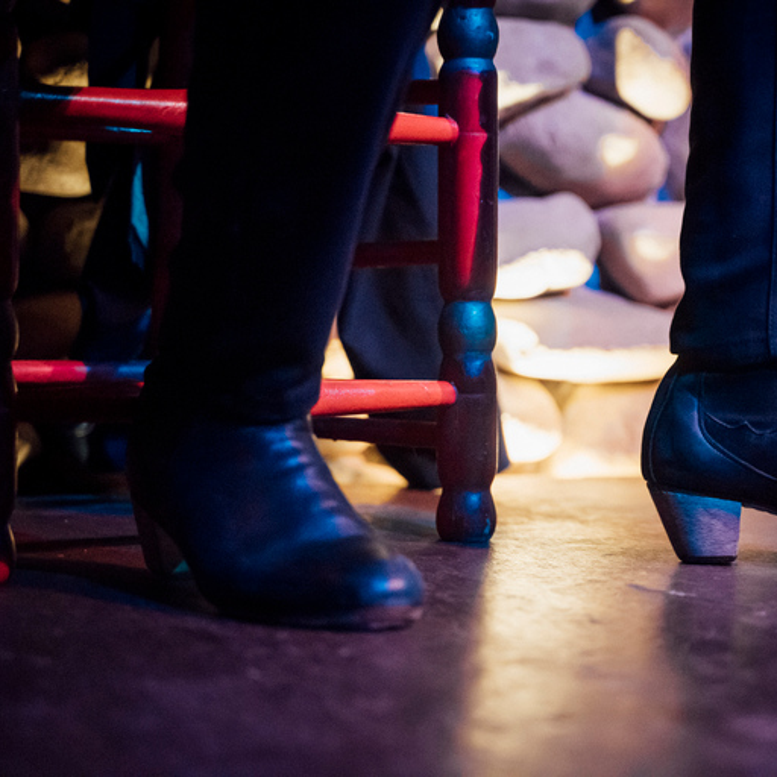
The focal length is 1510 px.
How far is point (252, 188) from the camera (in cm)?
82.9
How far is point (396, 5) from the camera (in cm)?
81.8
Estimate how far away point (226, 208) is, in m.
0.833
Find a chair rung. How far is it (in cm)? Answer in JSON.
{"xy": [125, 384], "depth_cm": 106.3}
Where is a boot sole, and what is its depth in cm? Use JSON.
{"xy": [723, 518], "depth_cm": 102.7}
